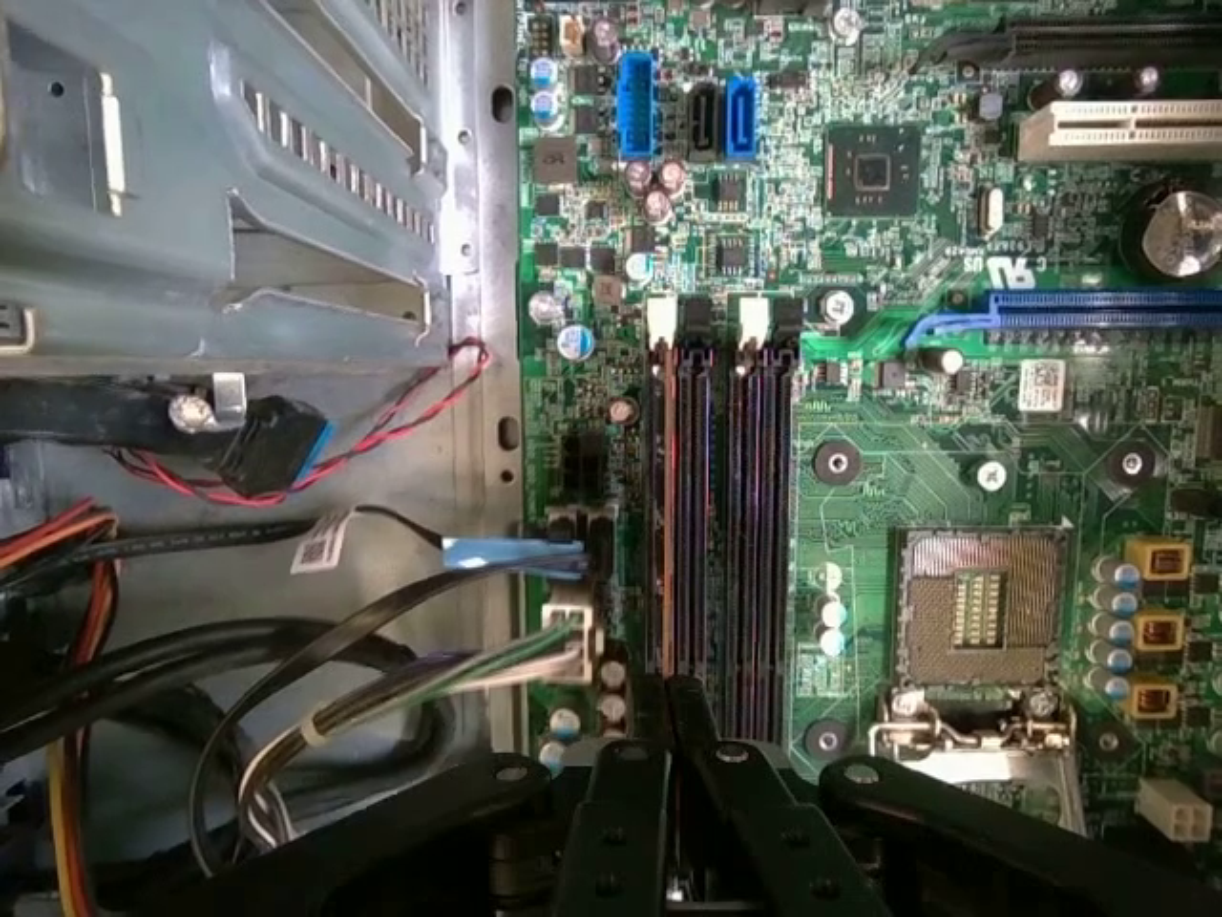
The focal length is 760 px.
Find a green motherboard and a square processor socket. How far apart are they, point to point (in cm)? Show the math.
Green motherboard: at (871, 277), depth ≈ 18.6 cm
Square processor socket: at (978, 587), depth ≈ 19.5 cm
Offset across the image ≈ 8.4 cm
Depth offset = 19.5 - 18.6 = 0.9 cm
Total distance = √(offset across the image² + depth offset²) = √(8.4² + 0.9²) = 8.4 cm
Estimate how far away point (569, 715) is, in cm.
19.2
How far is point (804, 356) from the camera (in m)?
0.188
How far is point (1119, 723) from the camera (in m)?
0.200
